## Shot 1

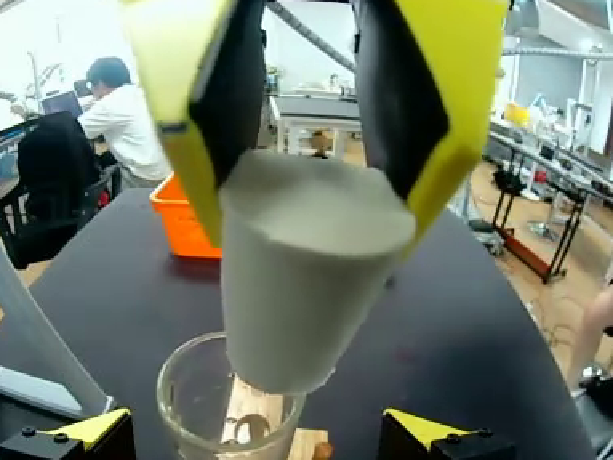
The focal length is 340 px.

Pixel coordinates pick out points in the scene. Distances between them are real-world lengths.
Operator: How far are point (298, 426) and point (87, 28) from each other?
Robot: 6.49 meters
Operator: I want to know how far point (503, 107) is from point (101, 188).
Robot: 5.57 meters
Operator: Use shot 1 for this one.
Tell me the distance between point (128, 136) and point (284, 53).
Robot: 3.77 meters
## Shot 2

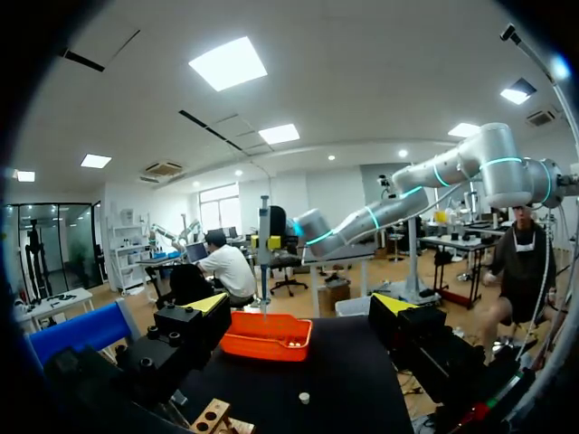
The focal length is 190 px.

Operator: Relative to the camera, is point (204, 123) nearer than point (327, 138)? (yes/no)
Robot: Yes
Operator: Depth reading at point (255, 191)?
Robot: 5.47 meters
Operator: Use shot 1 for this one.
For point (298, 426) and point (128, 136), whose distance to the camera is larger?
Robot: Point (128, 136)
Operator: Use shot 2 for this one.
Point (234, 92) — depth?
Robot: 1.70 meters
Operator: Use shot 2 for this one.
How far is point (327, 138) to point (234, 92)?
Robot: 2.17 meters
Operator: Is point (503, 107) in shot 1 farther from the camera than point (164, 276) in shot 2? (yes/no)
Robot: Yes
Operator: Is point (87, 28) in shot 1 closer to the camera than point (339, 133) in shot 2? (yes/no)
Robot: No
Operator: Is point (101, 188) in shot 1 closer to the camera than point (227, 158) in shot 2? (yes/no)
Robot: Yes
